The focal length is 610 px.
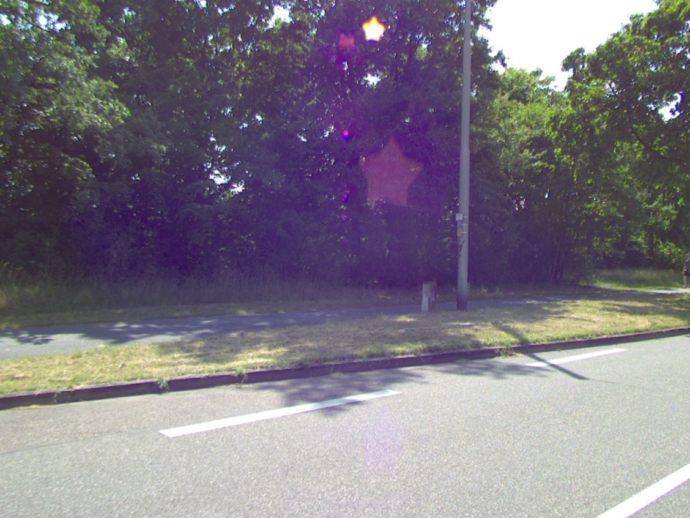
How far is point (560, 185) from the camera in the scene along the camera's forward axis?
996 inches

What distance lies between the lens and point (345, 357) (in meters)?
8.89

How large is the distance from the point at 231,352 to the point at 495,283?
66.0 ft

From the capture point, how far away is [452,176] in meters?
20.9

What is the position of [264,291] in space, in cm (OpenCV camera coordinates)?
(-228, 89, 1724)

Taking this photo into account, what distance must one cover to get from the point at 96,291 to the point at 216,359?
25.2 feet

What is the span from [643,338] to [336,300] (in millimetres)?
7903

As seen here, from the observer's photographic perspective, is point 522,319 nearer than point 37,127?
Yes

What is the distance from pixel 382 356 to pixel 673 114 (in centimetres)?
2035

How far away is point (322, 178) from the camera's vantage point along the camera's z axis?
20.6 meters

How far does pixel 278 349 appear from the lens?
904cm

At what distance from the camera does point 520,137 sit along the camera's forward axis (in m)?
25.5

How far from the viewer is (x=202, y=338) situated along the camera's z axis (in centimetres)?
1023

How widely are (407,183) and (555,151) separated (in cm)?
885

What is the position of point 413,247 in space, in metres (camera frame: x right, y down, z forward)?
(2.51, -0.43, 22.31)

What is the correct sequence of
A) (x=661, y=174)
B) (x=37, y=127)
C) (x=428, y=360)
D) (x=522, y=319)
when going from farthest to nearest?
(x=661, y=174) > (x=37, y=127) > (x=522, y=319) > (x=428, y=360)

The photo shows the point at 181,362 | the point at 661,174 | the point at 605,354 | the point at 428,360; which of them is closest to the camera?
the point at 181,362

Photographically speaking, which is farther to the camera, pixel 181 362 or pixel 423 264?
pixel 423 264

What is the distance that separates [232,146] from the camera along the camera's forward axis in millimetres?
19337

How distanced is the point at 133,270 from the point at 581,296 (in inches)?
615

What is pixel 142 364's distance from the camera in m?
7.98

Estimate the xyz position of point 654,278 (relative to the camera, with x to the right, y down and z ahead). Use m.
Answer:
(17.59, 1.09, 34.64)

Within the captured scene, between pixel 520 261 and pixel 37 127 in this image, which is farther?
pixel 520 261
